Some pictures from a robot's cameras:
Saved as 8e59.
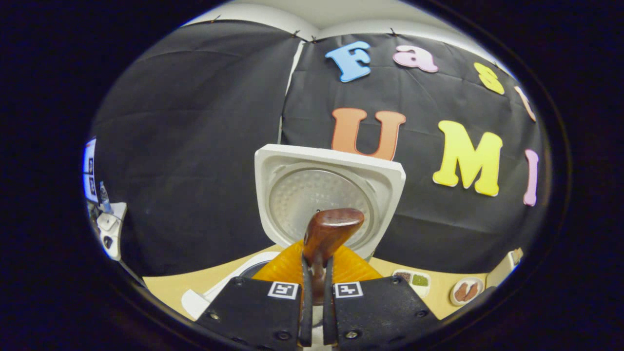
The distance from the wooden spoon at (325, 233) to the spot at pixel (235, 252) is 103.4 centimeters.
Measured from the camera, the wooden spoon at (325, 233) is 8.8 centimeters away.
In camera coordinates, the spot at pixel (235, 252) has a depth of 81.2 centimeters.
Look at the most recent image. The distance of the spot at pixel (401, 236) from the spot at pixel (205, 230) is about 98.2 centimeters.
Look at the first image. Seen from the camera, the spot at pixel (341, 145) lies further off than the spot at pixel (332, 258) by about 54.8 centimeters.
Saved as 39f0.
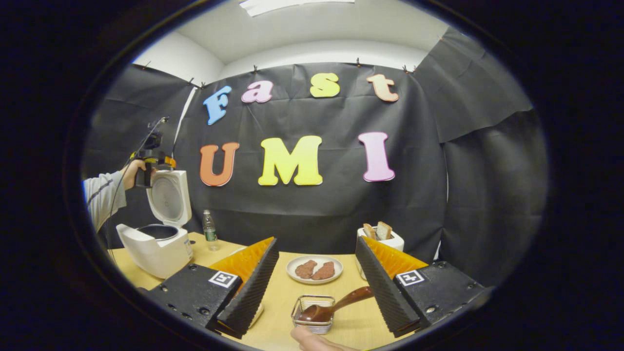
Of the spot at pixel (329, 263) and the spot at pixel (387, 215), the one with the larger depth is the spot at pixel (387, 215).
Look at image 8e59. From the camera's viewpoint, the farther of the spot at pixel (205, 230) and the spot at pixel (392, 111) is the spot at pixel (205, 230).
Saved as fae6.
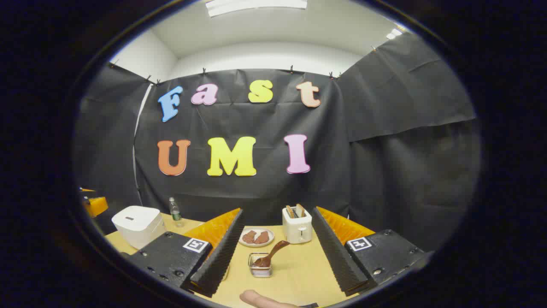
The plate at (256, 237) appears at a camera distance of 60.6 centimeters.
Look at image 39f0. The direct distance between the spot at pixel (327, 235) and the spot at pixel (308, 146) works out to 55.2 centimeters.
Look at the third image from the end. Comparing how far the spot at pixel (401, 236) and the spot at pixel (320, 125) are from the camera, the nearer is the spot at pixel (401, 236).
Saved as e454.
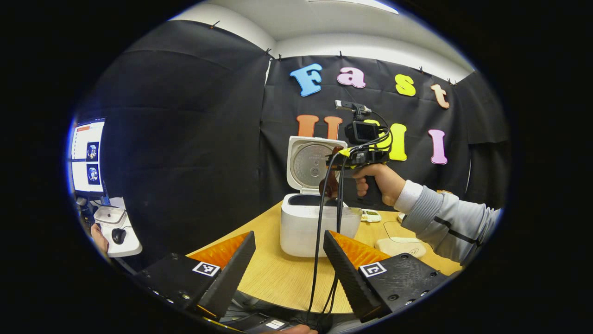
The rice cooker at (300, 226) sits 31.6 centimeters from the camera.
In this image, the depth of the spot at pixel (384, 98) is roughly 81.1 centimeters.
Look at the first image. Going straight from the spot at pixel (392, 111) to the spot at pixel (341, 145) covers 28.8 centimeters.
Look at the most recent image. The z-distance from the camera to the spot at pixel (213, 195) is 73.4 centimeters.
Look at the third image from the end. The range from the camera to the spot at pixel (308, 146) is 84.2 centimeters.
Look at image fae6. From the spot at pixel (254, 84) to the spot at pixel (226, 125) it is 48.8 centimeters.
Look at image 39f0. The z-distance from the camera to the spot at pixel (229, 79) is 90.2 centimeters.
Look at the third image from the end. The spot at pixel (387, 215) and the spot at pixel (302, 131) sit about 70.4 centimeters from each other.
